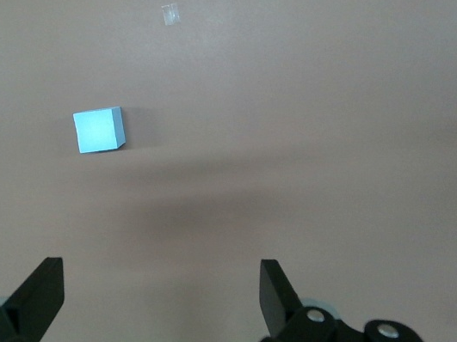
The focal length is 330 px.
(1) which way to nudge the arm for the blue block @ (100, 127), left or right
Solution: Left
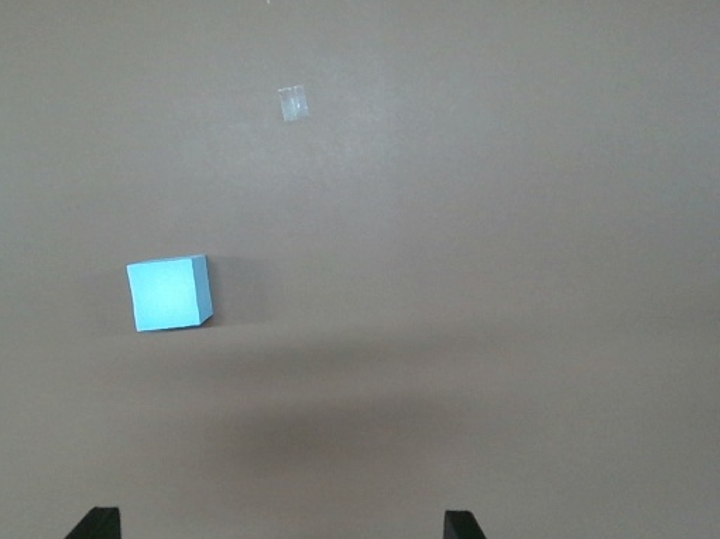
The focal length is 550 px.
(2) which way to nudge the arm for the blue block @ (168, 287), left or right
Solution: Left
